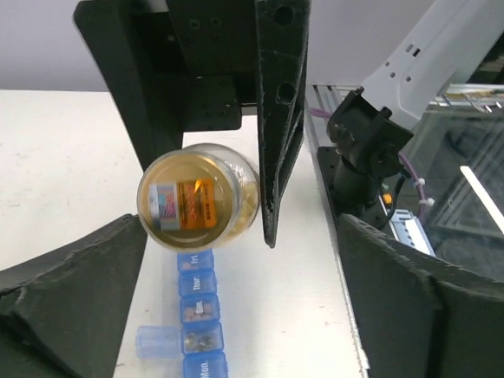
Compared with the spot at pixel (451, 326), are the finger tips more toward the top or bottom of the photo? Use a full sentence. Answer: The finger tips are closer to the top edge than the spot at pixel (451, 326).
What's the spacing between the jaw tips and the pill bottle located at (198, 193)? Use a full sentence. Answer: The gap between the jaw tips and the pill bottle located at (198, 193) is about 1.1 inches.
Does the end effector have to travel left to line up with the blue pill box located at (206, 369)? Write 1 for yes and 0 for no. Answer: 1
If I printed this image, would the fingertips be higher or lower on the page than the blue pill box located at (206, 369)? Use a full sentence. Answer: The fingertips are higher in the image.
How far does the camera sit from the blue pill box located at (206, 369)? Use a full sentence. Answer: The camera sees the blue pill box located at (206, 369) at a depth of 11.7 inches.
